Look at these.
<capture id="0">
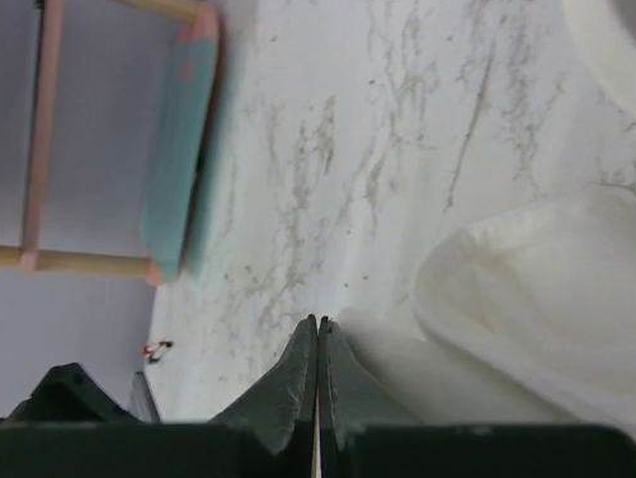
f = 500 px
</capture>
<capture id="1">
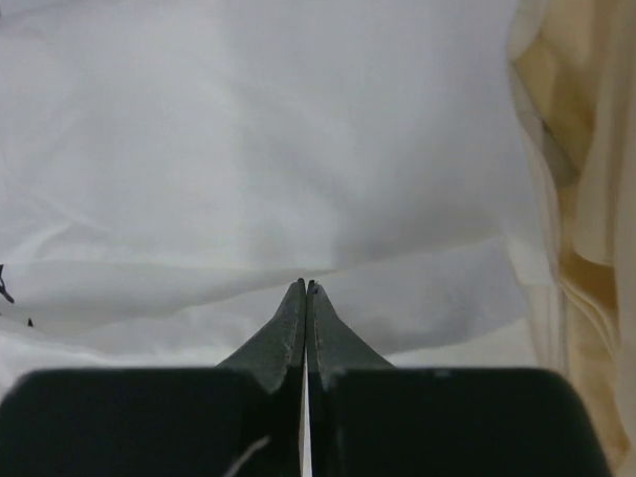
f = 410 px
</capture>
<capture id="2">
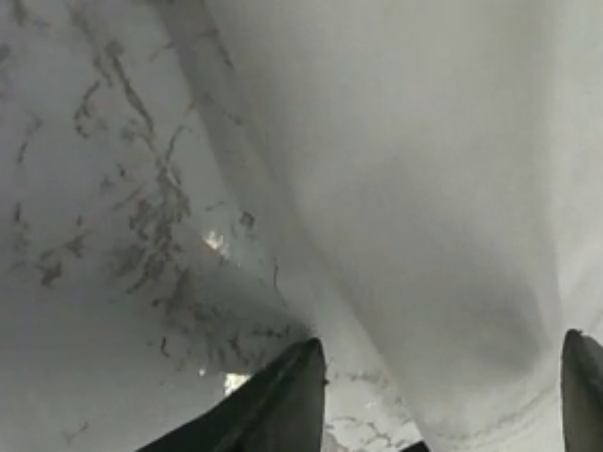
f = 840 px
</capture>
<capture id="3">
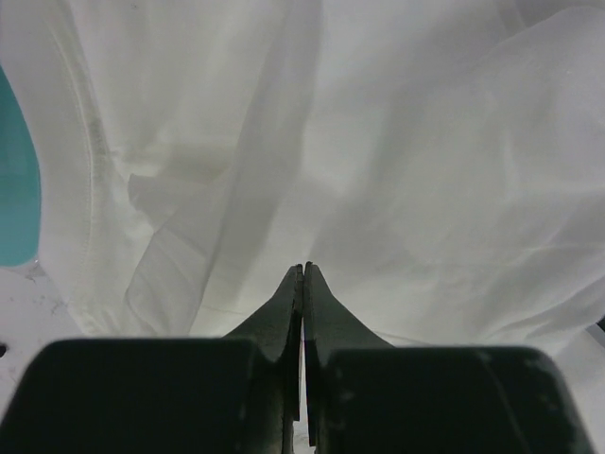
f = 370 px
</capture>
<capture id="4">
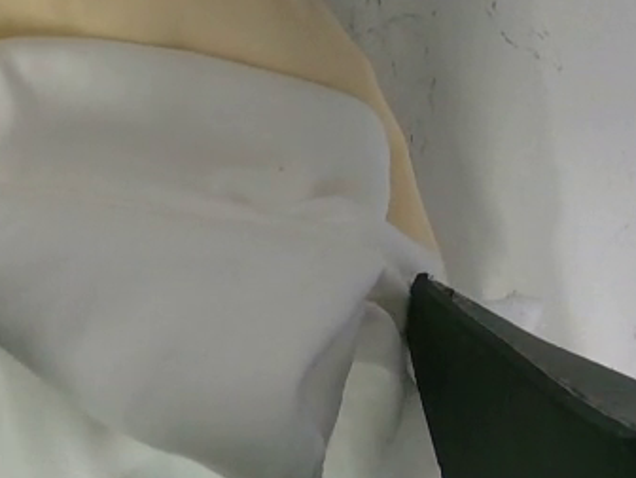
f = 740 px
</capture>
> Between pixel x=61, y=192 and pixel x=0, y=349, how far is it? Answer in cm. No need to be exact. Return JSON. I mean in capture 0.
{"estimate_cm": 27}
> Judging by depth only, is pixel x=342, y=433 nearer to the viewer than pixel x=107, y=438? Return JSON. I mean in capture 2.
{"estimate": false}
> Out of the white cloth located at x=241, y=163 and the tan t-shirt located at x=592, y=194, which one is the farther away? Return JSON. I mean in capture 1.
{"estimate": "white cloth"}
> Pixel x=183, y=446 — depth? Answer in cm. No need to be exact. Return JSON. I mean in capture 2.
{"estimate_cm": 10}
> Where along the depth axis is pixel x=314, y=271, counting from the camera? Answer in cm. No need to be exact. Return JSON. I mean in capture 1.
{"estimate_cm": 18}
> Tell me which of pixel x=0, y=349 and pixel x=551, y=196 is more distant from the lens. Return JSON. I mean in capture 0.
{"estimate": "pixel x=0, y=349"}
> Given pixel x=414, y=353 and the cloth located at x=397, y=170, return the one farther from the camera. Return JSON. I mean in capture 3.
{"estimate": "cloth located at x=397, y=170"}
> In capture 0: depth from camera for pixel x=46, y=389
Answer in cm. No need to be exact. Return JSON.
{"estimate_cm": 29}
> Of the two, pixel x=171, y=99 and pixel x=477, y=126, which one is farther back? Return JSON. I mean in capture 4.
{"estimate": "pixel x=477, y=126"}
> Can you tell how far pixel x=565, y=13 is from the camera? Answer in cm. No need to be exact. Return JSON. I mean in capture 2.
{"estimate_cm": 13}
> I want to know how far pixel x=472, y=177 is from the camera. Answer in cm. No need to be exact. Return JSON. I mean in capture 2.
{"estimate_cm": 13}
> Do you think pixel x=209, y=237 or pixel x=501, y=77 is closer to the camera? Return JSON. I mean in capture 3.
{"estimate": "pixel x=501, y=77"}
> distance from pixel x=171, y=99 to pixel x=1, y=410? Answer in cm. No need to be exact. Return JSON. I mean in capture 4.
{"estimate_cm": 7}
